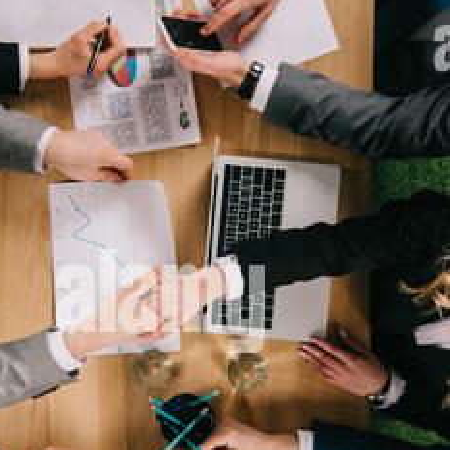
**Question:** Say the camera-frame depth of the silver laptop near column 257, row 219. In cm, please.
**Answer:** About 122.3 cm.

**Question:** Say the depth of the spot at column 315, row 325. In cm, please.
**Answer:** About 123.4 cm.

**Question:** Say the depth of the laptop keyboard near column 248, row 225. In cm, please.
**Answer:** About 122.5 cm.

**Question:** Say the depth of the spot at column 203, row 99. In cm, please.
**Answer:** About 123.3 cm.

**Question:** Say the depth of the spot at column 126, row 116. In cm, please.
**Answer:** About 122.4 cm.

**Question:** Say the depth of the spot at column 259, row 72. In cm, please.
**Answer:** About 117.3 cm.

